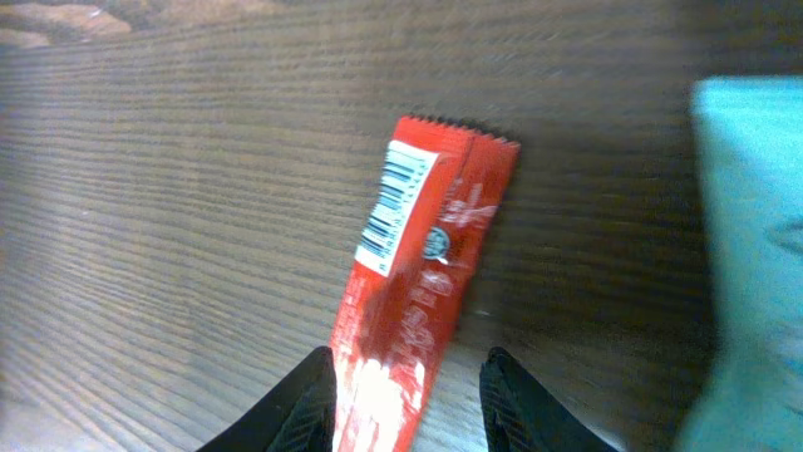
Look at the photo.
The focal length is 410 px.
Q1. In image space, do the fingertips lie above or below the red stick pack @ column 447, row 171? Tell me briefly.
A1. In the photo, the fingertips are below the red stick pack @ column 447, row 171.

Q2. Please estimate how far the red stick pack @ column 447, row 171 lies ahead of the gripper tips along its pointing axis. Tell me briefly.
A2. 23 mm.

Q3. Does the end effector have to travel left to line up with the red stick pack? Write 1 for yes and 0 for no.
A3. 0

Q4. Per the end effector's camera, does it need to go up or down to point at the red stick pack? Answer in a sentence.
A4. Move up in the image.

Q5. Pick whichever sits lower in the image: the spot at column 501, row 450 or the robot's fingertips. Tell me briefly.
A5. In the image, the spot at column 501, row 450 appears lower than the robot's fingertips.

